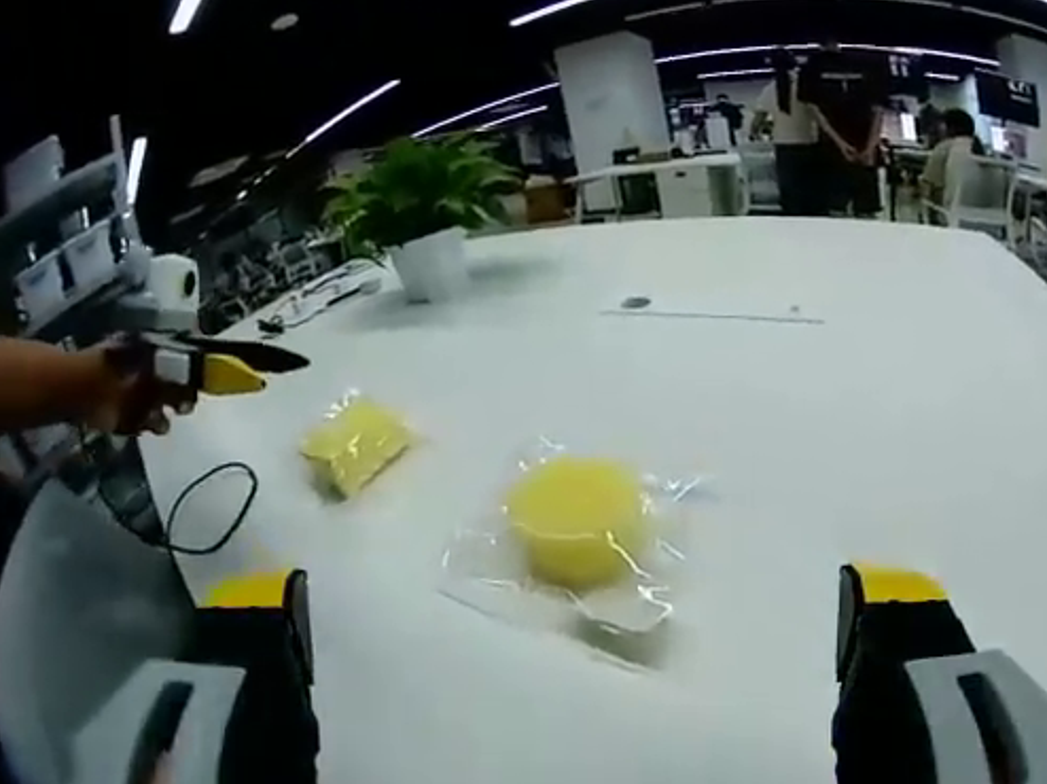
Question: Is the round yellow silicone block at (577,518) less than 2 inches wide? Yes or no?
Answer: No

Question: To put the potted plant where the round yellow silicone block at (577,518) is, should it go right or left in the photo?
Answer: Right

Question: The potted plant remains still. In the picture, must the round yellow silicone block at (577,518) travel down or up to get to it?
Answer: Up

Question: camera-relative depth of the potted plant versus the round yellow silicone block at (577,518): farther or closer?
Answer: Farther

